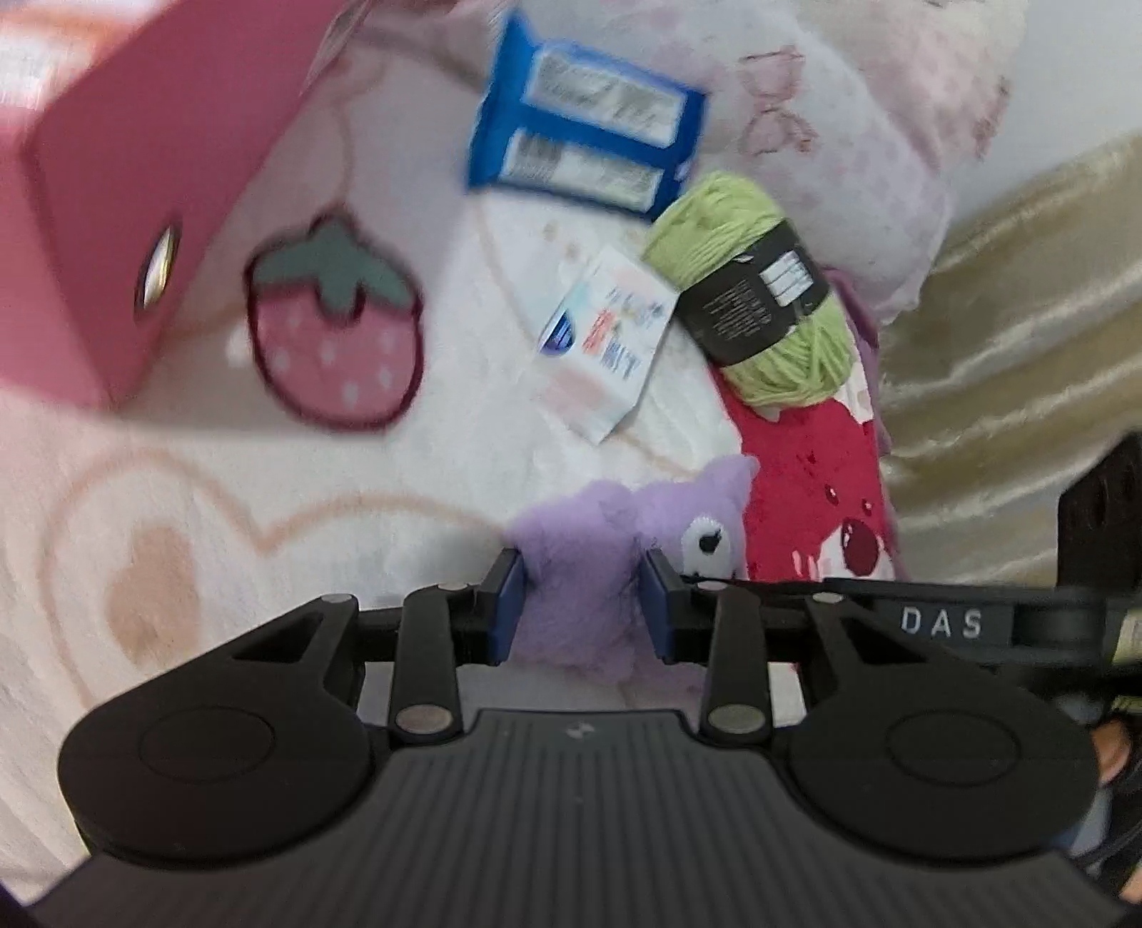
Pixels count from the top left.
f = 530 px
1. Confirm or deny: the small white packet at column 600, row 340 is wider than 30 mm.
yes
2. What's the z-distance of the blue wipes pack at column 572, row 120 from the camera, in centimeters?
21.0 cm
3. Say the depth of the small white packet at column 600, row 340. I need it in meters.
0.198 m
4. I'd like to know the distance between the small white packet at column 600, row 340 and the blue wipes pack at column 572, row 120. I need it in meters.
0.107 m
